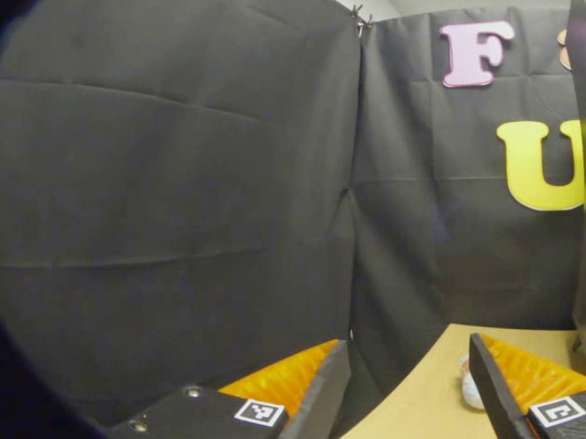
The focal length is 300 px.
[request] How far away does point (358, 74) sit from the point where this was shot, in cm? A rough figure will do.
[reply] ~108 cm
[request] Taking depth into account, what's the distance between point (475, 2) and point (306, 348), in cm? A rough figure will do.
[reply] ~328 cm
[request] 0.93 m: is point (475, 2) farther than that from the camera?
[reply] Yes
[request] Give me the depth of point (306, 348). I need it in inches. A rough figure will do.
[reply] ~37 in
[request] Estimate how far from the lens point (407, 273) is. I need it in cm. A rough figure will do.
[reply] ~99 cm
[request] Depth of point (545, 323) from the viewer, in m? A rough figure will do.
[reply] ~0.67 m
